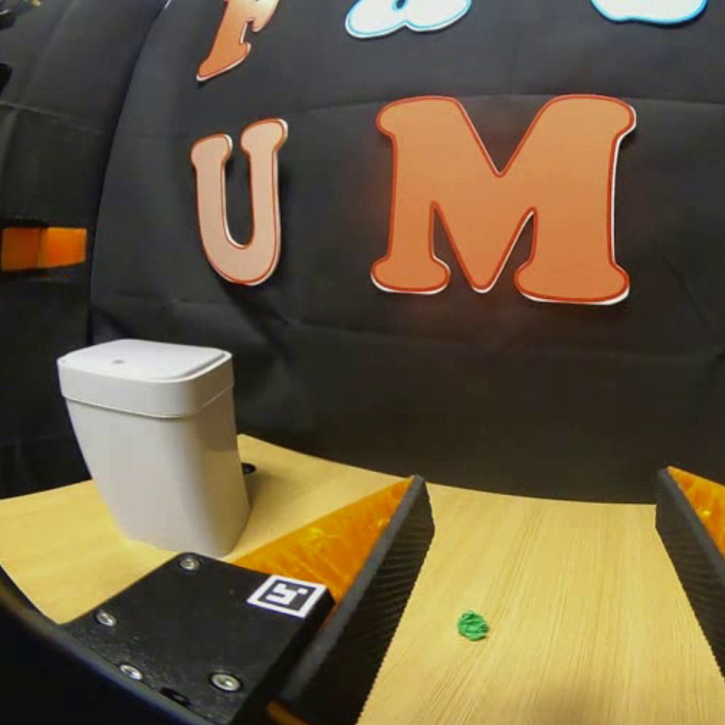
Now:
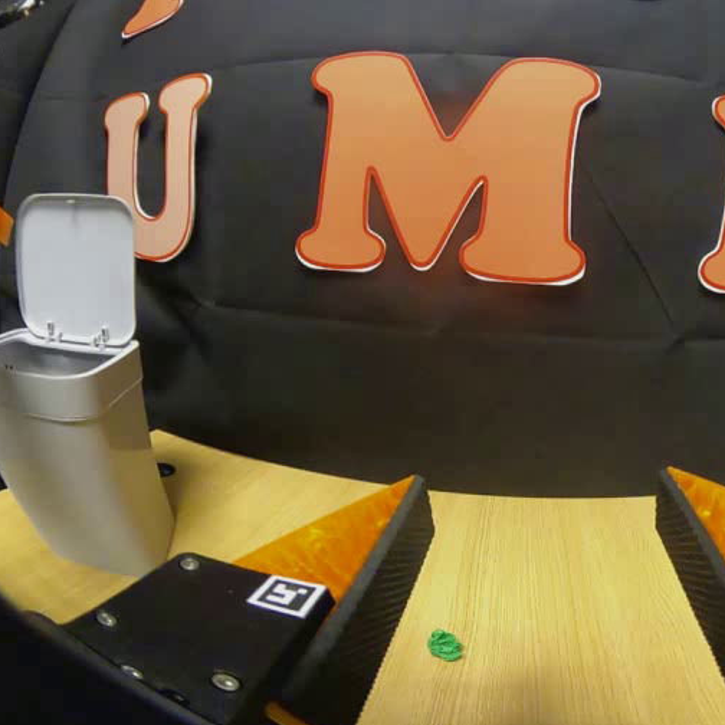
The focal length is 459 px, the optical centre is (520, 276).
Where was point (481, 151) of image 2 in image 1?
[530, 185]
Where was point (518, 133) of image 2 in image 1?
[563, 166]
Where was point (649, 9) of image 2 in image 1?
[678, 37]
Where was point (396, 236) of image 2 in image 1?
[458, 262]
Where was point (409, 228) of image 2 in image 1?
[469, 255]
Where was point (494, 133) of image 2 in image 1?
[540, 167]
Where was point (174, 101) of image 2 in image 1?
[255, 143]
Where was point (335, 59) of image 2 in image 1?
[396, 104]
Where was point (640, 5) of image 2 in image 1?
[670, 33]
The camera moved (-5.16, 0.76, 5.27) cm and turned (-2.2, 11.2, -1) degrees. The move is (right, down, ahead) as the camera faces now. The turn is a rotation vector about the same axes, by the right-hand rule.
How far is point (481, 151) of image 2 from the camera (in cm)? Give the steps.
In image 1: (530, 185)
Lens distortion: too large to triangulate
Estimated depth: about 51.8 cm
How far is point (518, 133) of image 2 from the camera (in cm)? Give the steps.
In image 1: (563, 166)
Lens distortion: too large to triangulate
Estimated depth: about 51.4 cm
